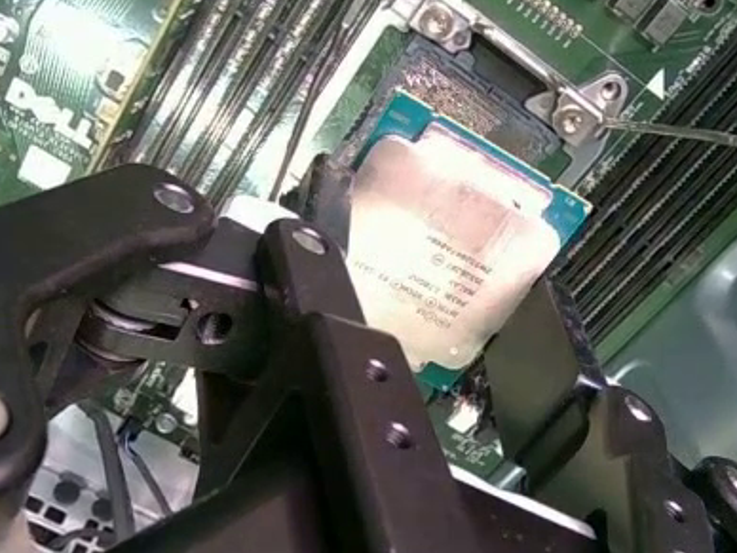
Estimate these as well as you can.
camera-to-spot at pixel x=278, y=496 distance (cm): 7.5
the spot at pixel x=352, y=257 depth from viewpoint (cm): 15.1
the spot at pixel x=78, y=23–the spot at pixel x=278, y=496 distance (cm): 17.6
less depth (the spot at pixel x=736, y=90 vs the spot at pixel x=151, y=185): spot at pixel x=151, y=185
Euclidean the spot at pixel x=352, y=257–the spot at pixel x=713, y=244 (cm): 13.5
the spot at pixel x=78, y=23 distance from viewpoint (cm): 20.8
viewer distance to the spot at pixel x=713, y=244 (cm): 23.1
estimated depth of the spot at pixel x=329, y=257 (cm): 11.4
